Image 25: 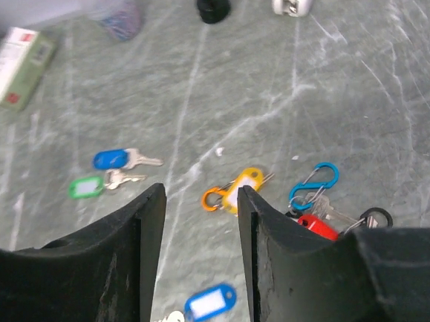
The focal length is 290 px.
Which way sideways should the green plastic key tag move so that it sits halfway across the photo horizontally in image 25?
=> right
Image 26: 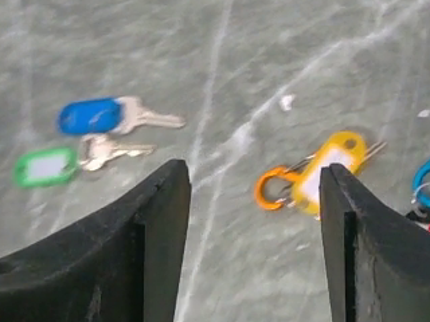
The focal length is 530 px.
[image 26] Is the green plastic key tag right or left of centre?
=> left
